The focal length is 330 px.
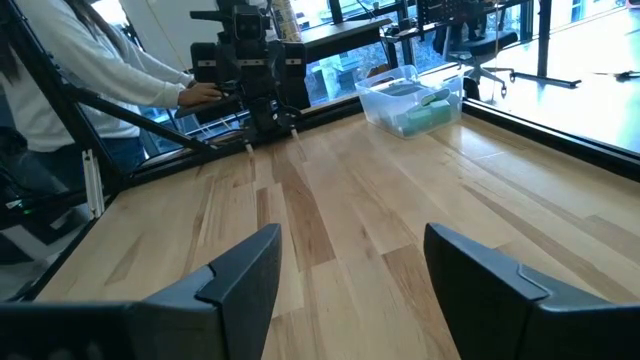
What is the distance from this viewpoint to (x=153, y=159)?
0.812 m

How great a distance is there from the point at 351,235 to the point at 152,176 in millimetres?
557

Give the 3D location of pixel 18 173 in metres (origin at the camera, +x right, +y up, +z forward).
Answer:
(-0.707, 0.017, 0.735)

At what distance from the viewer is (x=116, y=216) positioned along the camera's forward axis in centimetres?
61.0

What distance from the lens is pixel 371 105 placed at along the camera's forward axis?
0.635 meters

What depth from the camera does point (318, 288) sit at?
0.325 m

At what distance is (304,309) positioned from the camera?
307mm

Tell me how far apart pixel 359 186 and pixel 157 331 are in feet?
1.450

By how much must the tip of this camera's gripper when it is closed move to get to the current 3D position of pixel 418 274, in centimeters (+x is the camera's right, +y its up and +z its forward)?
(7.8, -7.1, 19.9)

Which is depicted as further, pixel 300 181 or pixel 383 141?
pixel 383 141

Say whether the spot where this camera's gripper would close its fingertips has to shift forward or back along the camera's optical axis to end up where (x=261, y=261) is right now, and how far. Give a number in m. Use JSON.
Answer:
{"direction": "back", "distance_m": 0.027}

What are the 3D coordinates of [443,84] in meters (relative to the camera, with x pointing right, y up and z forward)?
(0.200, 0.164, 0.549)

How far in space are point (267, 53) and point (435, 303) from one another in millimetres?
470

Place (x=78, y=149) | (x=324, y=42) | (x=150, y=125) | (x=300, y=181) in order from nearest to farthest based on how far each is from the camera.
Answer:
1. (x=300, y=181)
2. (x=150, y=125)
3. (x=78, y=149)
4. (x=324, y=42)

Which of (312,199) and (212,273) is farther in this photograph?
(312,199)

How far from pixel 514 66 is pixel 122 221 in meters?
3.950

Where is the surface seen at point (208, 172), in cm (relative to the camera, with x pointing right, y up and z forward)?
(-25.0, 1.8, 68.7)

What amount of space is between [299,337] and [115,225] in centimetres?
46.5

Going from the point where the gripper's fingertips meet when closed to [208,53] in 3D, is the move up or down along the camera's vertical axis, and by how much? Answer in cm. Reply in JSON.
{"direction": "up", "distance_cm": 22.4}

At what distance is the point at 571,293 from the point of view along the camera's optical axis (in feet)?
0.202

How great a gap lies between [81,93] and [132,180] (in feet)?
0.663

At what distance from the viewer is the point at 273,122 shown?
0.733 metres

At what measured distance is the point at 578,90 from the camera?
103.16 inches

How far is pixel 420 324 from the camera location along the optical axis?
263 millimetres

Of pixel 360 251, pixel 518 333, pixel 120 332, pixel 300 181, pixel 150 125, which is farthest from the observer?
pixel 150 125

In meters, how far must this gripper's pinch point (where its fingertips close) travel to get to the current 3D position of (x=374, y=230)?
0.280

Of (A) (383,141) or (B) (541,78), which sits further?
(B) (541,78)
